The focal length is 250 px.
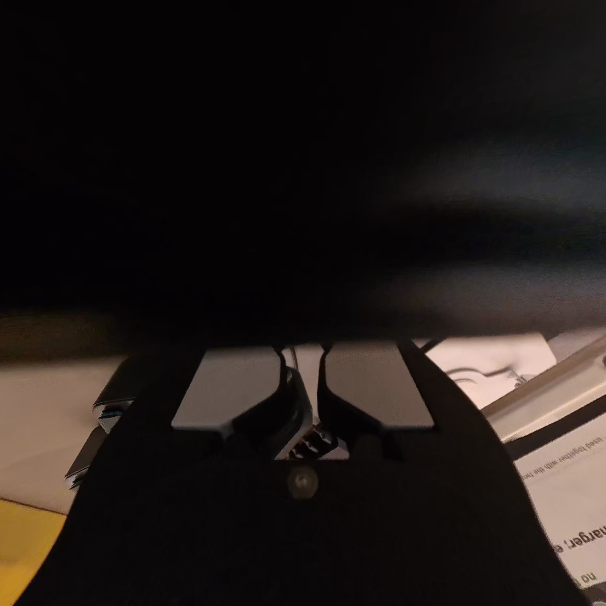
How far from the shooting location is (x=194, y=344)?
1.72 inches

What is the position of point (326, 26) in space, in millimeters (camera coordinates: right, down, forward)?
(1, -16, 15)

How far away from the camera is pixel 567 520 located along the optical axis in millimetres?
137

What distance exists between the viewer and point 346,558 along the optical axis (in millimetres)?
40

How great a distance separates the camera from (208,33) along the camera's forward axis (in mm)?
15

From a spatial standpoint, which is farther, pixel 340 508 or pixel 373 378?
pixel 373 378

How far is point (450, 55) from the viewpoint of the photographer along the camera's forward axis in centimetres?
1.9

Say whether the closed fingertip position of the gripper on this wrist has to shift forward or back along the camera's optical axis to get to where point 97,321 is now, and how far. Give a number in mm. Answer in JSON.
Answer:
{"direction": "back", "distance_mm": 91}

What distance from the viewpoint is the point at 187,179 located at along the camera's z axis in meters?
0.018

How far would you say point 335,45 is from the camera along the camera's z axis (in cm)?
1.5

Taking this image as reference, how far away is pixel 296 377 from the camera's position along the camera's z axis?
7.11 inches

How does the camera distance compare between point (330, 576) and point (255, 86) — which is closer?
point (255, 86)

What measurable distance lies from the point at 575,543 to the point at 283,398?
187mm

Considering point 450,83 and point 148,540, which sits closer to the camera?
point 450,83

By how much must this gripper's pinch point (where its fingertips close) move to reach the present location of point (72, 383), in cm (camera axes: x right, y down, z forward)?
(-20.1, 7.9, 7.8)

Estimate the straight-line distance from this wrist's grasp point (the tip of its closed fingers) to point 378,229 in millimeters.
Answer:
107

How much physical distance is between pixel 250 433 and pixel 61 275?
57 millimetres

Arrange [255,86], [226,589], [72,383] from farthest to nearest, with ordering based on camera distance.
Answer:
[72,383], [226,589], [255,86]

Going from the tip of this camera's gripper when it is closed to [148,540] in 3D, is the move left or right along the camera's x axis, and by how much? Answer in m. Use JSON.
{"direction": "left", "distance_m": 0.026}

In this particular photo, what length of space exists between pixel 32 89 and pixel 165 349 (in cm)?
5.1

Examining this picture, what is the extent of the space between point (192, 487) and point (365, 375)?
50 mm

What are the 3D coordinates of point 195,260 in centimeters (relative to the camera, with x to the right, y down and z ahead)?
(-1.9, -0.8, 4.6)

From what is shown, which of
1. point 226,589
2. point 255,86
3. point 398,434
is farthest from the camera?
point 398,434

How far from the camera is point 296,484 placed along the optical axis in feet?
0.168

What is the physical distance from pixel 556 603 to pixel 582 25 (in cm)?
7.1

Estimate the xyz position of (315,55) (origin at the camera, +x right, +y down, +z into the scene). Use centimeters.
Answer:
(0.1, -1.5, 1.5)
